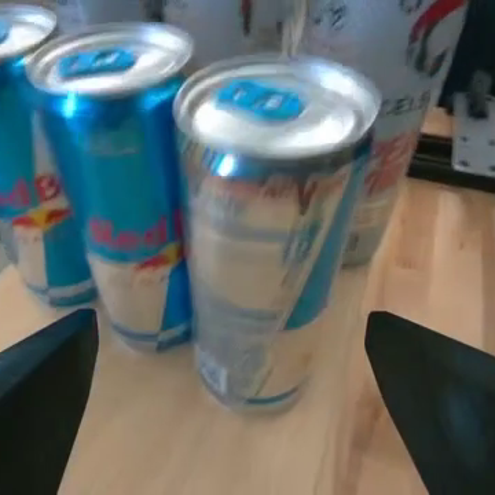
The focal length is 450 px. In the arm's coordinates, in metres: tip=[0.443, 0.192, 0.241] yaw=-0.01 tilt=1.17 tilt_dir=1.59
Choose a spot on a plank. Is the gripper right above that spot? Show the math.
Plank: pixel (352, 411)
Spot straight below the gripper: (234, 479)
Offset right in the image ≈ 0.096 m
Offset up in the image ≈ 0.097 m
Image right, in the arm's axes = (cos(yaw), sin(yaw)) = (cos(-0.01), sin(-0.01)) = (1.000, -0.010)
Image up, in the arm's axes = (-sin(yaw), cos(yaw)) = (0.010, 1.000)
Move = offset right · image right + offset up · image up = 0.096 · (1.000, -0.010) + 0.097 · (0.010, 1.000) = (0.097, 0.096) m
Target = tip + move = (0.443, 0.192) + (0.097, 0.096) = (0.540, 0.288) m
Length of the move = √(0.097² + 0.096²) = 0.136 m
Lined up (within 0.02 m)? 0.136 ≥ 0.02, so no
